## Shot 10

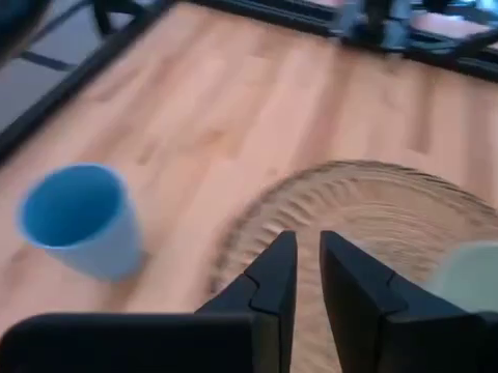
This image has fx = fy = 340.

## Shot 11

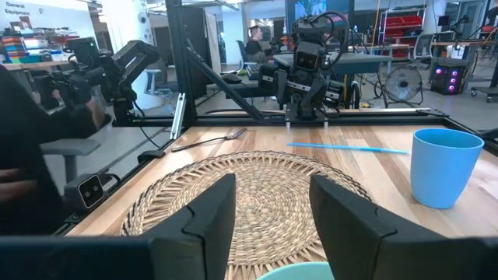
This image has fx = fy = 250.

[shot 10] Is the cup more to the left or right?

left

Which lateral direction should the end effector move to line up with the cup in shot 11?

right

